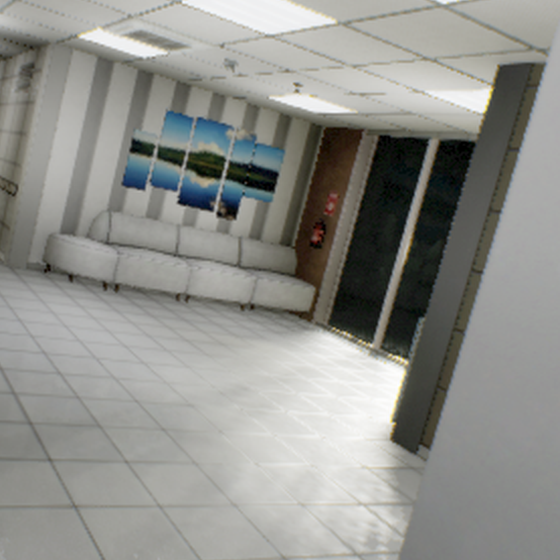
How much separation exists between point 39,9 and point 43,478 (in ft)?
17.8

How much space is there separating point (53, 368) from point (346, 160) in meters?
7.16

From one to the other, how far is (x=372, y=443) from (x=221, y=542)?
2610mm

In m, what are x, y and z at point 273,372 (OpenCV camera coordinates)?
(-0.13, 1.00, 7.22)

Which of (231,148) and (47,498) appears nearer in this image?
(47,498)

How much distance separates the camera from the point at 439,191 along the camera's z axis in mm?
9824

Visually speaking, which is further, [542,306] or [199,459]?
[199,459]

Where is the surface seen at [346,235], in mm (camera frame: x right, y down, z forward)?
(984, -757, 11113)

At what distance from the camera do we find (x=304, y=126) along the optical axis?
37.5ft

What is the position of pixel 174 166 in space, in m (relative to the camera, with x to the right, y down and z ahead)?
(-1.73, -1.82, 10.16)

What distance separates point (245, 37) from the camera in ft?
20.7

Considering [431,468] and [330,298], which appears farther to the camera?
[330,298]

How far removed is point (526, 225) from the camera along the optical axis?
128 centimetres

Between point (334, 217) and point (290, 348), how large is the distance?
3.25m

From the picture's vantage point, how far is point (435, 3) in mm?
4551

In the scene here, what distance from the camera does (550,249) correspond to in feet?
4.05

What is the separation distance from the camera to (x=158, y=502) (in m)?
3.62

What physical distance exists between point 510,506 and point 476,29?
4.38 m

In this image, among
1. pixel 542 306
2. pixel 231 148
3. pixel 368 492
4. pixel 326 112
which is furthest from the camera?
pixel 231 148

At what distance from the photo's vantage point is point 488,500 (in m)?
1.26

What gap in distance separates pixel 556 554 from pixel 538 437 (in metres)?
0.18

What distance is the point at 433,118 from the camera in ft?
28.7

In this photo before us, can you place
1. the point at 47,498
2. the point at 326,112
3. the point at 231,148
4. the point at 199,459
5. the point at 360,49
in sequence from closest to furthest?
the point at 47,498 < the point at 199,459 < the point at 360,49 < the point at 326,112 < the point at 231,148
